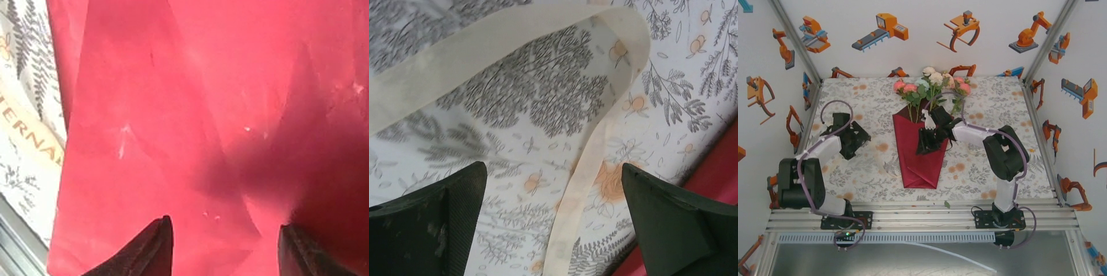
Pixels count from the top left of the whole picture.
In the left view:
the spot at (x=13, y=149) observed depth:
322 millimeters
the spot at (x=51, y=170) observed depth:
296 millimeters
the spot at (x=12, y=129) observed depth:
312 millimeters
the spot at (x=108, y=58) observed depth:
182 millimeters
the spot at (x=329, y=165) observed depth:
134 millimeters
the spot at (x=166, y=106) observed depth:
173 millimeters
